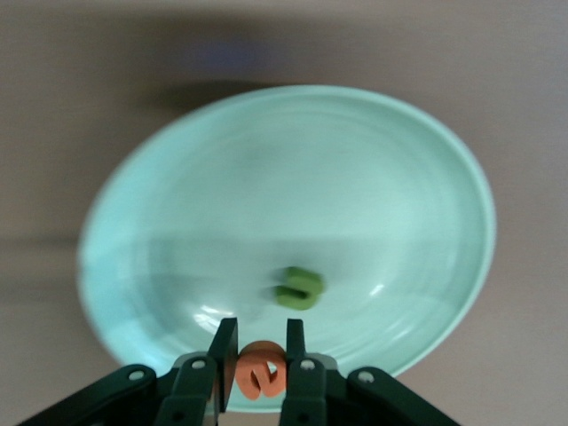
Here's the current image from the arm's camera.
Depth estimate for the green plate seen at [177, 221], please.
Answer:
roughly 16.2 centimetres
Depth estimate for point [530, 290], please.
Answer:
roughly 23.2 centimetres
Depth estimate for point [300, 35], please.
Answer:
roughly 13.7 centimetres
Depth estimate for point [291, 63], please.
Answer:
roughly 14.1 centimetres
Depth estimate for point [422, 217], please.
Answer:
roughly 18.1 centimetres
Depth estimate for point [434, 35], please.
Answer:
roughly 14.4 centimetres
